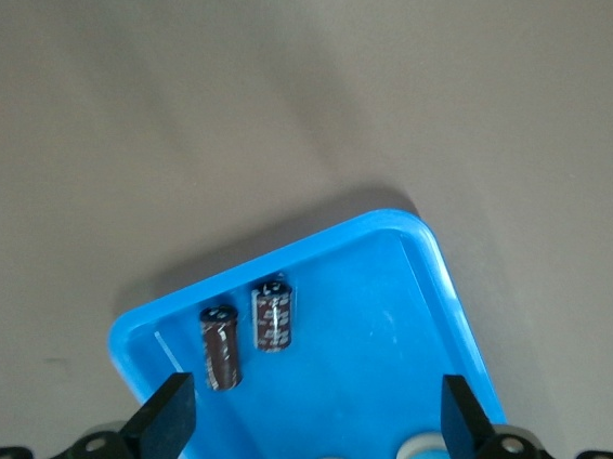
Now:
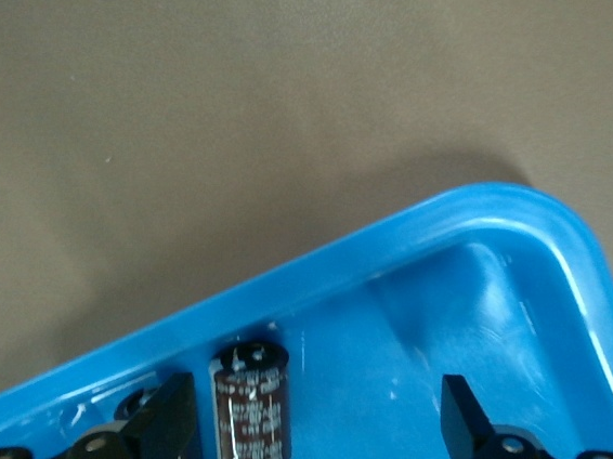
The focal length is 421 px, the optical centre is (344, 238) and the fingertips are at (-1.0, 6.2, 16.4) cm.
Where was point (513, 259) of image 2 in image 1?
[403, 242]
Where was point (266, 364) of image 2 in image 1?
[282, 291]
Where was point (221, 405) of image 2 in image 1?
[259, 311]
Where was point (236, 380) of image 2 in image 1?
[267, 298]
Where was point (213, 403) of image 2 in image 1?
[254, 310]
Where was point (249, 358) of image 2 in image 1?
[272, 289]
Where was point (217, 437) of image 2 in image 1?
[255, 329]
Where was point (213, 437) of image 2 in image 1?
[253, 329]
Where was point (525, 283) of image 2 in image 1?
[410, 253]
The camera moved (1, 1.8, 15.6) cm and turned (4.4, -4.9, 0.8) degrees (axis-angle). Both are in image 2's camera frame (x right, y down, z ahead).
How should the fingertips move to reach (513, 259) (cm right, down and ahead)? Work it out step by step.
Same point in image 1: (403, 242)
Lens distortion: small
Corrected for the turn = (403, 242) rotated by (-4.4, 4.9, -0.8) degrees = (441, 274)
Shift in x = 441 − 513 = -72 px
Pixels from centre = 441 − 344 = 97 px
Depth = (focal length × move right − pixels from centre × move ahead) / shift = (421 × 1 − 97 × 15.6) / (-72) = (421 − 1513.2) / (-72) = -1092.2 / (-72) = 15.2 cm
Right of the camera = (x − centre x) × depth / focal length = (513 − 344) × 15.2 / 421 = 6.1 cm
Down from the camera = (y − centre y) × depth / focal length = (259 − 238) × 15.2 / 421 = 0.8 cm
From the fingertips = (right, down, depth) − fingertips = (6.1, 0.8, 15.2) − (-1.0, 6.2, 16.4) = (7.1, -5.4, -1.2) cm
Is that point where the fingertips would close? no
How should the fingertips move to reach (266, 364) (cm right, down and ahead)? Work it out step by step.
Same point in image 1: (282, 291)
Lens distortion: small
Corrected for the turn = (282, 291) rotated by (-4.4, 4.9, -0.8) degrees = (319, 324)
Shift in x = 319 − 266 = 53 px
Pixels from centre = 319 − 344 = -25 px
Depth = (focal length × move right − pixels from centre × move ahead) / shift = (421 × 1 − (-25) × 15.6) / 53 = (421 − (-390)) / 53 = 811 / 53 = 15.3 cm
Right of the camera = (x − centre x) × depth / focal length = (266 − 344) × 15.3 / 421 = -2.8 cm
Down from the camera = (y − centre y) × depth / focal length = (364 − 238) × 15.3 / 421 = 4.6 cm
From the fingertips = (right, down, depth) − fingertips = (-2.8, 4.6, 15.3) − (-1.0, 6.2, 16.4) = (-1.8, -1.6, -1.1) cm
Is that point where the fingertips would close? maybe
